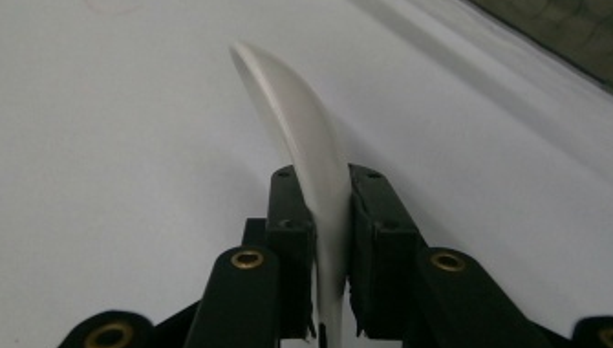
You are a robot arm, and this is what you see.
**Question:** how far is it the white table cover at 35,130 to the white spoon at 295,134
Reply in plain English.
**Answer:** The 3D distance between the white table cover at 35,130 and the white spoon at 295,134 comes to 0.123 m.

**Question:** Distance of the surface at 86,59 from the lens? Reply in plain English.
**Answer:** Along the camera's viewing axis, the surface at 86,59 is 0.166 m out.

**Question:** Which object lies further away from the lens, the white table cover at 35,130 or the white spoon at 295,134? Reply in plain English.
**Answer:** As for the white table cover at 35,130 and the white spoon at 295,134, the farther away is the white table cover.

